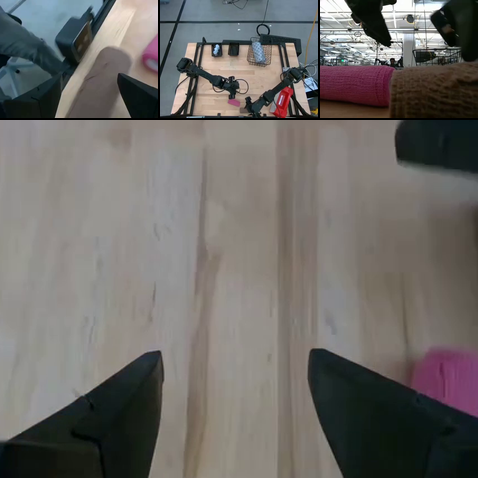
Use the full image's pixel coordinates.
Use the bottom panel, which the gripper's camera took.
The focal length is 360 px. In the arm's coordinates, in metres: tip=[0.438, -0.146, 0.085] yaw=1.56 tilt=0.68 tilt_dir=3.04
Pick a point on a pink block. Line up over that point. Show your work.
Pink block: at (463, 386)
Going straight down, the gripper lands at: (212, 386)
Error right in the image ≈ 0.108 m
Error up in the image ≈ -0.003 m
Image right, in the arm's axes = (cos(yaw), sin(yaw)) = (cos(1.56), sin(1.56)) = (0.011, 1.000)
Image up, in the arm's axes = (-sin(yaw), cos(yaw)) = (-1.000, 0.011)
Move = error right × image right + error up × image up = 0.108 × (0.011, 1.000) + (-0.003) × (-1.000, 0.011) = (0.004, 0.108) m
Goal = tip + move = (0.438, -0.146) + (0.004, 0.108) = (0.442, -0.038) m
Distance to move = √(0.004² + 0.108²) = 0.108 m
Lined up before moving (within 0.02 m)? 0.108 ≥ 0.02, so no
